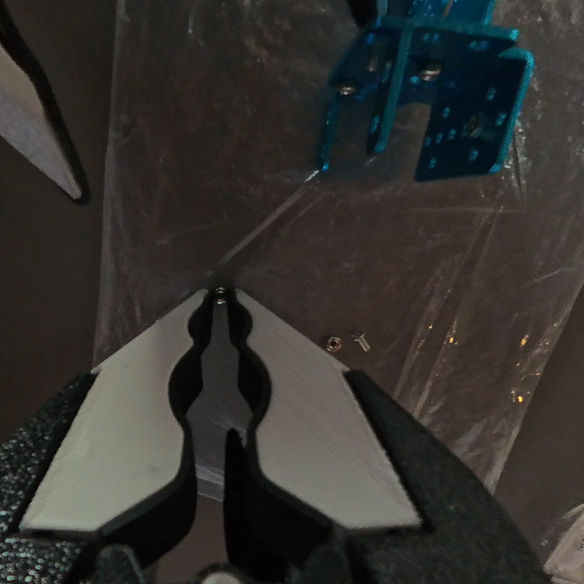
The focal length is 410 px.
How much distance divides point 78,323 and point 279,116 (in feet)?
0.342

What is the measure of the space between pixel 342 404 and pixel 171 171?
0.334 ft

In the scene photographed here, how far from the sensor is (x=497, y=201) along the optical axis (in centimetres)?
16.2

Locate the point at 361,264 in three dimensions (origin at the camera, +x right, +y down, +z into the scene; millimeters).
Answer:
(23, -9, 158)

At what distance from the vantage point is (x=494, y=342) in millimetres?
171

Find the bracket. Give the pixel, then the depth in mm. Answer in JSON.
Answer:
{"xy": [440, 74], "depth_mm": 113}

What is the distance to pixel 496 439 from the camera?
17.8 cm

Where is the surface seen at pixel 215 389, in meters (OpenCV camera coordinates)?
(-0.032, 0.040, 0.158)

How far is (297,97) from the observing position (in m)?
0.146

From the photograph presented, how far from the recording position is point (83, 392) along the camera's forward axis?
0.081 meters

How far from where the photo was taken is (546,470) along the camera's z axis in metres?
0.184

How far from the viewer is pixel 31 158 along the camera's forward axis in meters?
0.086

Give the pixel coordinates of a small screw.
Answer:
[220,296]

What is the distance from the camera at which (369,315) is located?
16.2 cm
